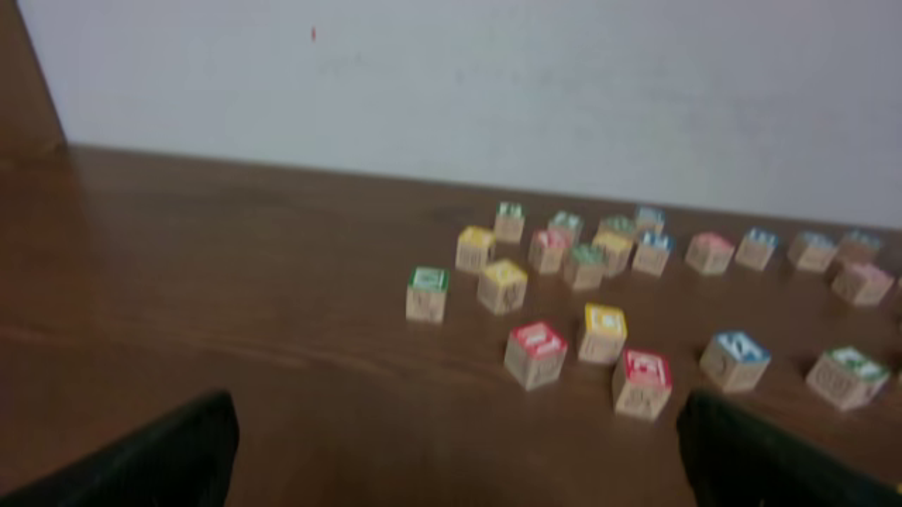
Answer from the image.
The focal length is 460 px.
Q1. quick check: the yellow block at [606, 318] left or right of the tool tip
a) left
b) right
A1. b)

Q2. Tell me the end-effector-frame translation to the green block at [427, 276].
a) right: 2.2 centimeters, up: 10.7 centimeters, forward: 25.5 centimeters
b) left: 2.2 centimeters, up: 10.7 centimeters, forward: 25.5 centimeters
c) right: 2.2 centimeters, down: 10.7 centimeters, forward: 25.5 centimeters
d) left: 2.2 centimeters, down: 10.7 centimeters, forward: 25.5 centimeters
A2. d)

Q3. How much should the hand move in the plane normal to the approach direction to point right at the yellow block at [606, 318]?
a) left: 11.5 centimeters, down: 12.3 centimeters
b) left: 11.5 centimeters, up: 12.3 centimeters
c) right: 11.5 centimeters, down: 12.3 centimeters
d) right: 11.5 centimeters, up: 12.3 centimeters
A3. c)

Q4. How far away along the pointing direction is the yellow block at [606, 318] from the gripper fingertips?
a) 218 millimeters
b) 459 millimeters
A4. a)

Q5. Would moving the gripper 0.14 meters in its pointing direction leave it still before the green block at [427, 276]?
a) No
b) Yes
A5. b)

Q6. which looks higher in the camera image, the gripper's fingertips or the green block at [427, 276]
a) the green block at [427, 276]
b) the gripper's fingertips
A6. a)

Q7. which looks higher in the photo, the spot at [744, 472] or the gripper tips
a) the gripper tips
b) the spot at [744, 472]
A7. a)

